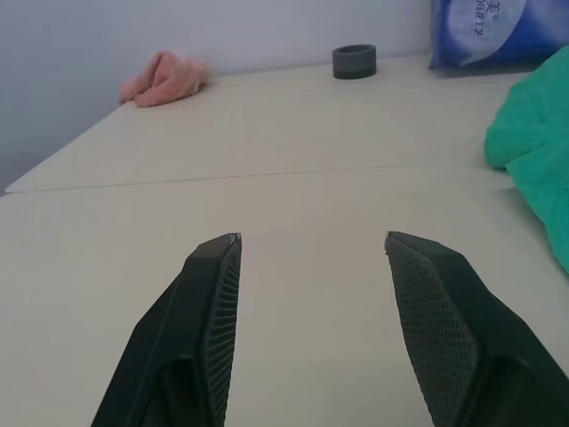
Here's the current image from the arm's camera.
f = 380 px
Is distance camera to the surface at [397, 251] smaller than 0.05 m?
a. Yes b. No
b

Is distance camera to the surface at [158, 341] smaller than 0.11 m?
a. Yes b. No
a

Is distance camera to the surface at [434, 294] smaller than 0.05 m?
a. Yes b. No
b

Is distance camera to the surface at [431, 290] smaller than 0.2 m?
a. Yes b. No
a

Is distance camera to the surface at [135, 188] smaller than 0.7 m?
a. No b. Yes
b

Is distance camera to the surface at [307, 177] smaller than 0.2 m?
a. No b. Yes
a

